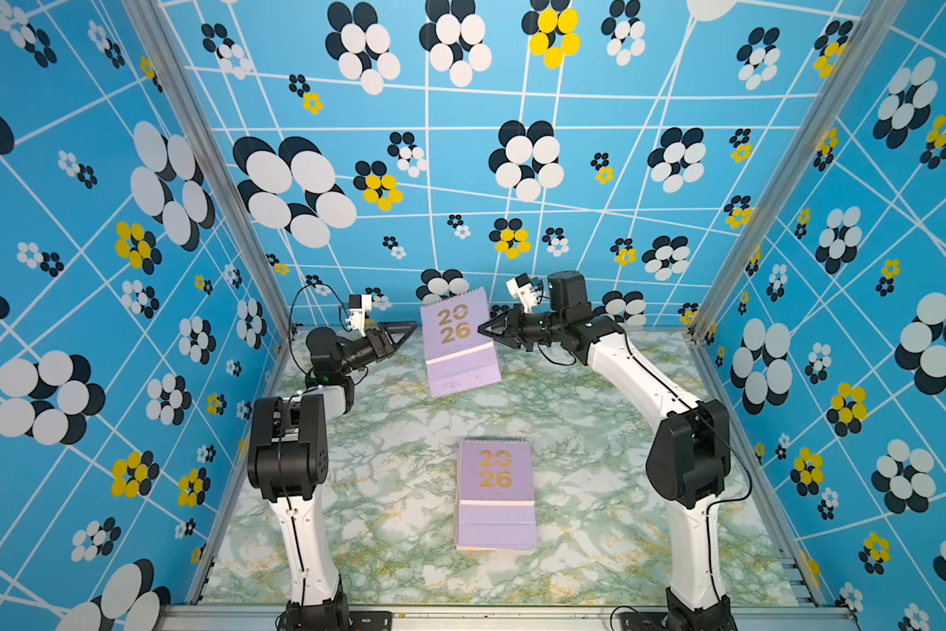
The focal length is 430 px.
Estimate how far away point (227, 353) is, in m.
0.966
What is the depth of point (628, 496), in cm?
91.7
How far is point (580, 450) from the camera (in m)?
0.987
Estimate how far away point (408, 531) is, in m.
0.871
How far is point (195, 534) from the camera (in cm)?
86.5
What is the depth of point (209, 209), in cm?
90.1
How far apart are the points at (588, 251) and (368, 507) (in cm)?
80.0
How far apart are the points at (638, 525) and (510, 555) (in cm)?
27.2
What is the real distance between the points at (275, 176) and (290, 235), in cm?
15.0
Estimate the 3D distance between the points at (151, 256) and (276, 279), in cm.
40.1
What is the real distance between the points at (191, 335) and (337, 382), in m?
0.303
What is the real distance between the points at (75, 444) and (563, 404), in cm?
91.7
